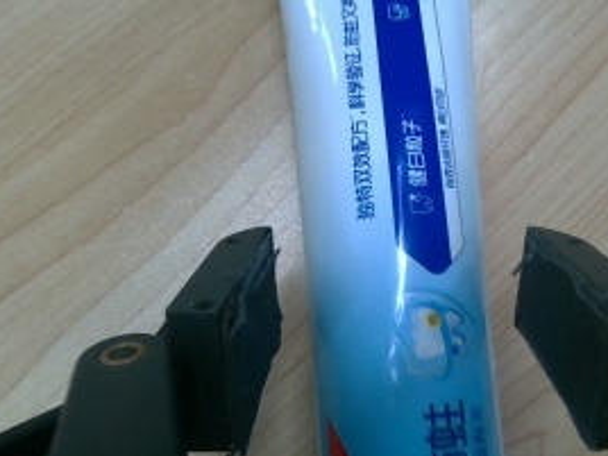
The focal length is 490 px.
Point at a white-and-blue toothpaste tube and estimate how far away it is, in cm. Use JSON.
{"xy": [380, 53], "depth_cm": 10.6}
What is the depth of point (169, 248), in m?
0.125
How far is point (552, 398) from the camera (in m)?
0.124
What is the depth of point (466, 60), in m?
0.112
